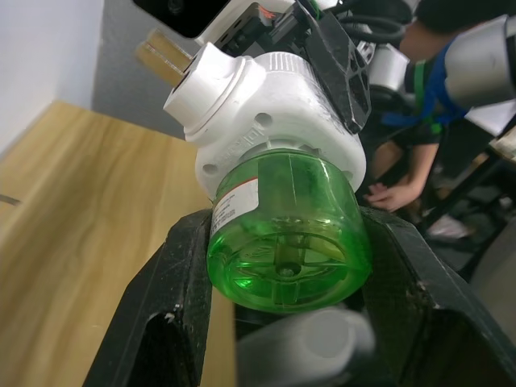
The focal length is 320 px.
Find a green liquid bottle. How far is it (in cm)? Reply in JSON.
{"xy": [289, 249], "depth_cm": 7.7}
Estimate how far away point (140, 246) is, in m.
0.365
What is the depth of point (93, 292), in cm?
30.6
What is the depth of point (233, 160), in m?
0.106
